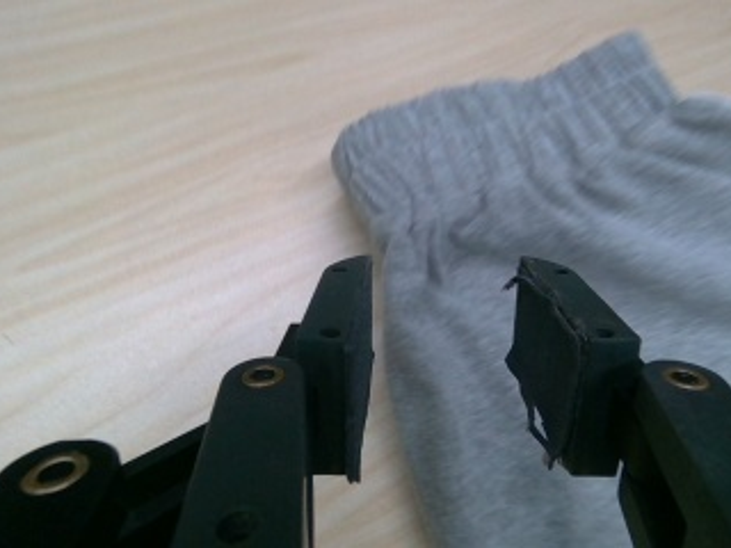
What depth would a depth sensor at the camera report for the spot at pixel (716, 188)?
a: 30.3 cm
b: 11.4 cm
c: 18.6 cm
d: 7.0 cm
c: 18.6 cm
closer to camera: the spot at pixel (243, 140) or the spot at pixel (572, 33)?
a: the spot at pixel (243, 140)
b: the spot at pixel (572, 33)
a: the spot at pixel (243, 140)
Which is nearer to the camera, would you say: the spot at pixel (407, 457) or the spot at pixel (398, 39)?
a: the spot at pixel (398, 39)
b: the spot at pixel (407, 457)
b: the spot at pixel (407, 457)
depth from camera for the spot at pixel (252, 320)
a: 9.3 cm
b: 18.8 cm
b: 18.8 cm
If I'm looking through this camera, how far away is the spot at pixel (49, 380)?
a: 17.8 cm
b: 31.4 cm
a: 17.8 cm
